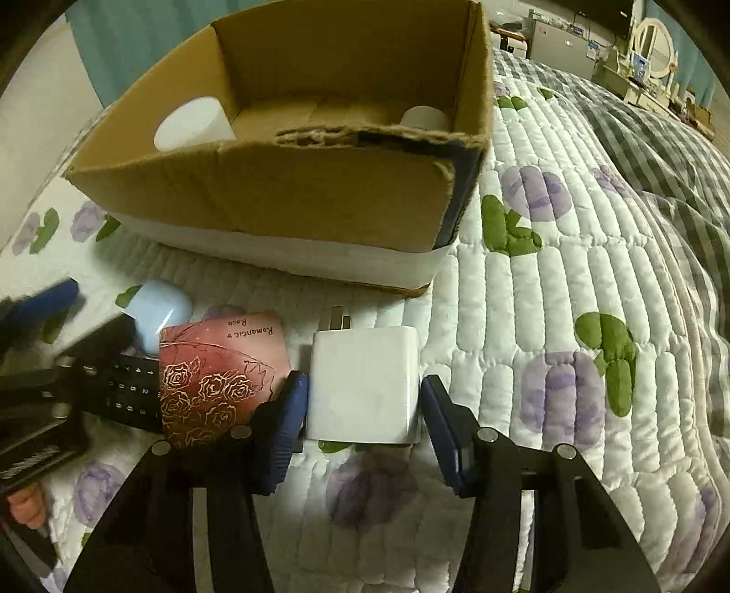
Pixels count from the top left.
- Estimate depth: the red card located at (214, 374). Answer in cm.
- 11.6 centimeters.
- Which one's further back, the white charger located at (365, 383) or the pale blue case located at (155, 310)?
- The pale blue case.
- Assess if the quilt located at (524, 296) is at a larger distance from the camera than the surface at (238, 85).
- Nope.
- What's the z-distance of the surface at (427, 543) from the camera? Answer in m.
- 0.085 meters.
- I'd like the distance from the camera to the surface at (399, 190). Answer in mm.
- 64 millimeters.
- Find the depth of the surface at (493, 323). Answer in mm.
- 123 millimeters.
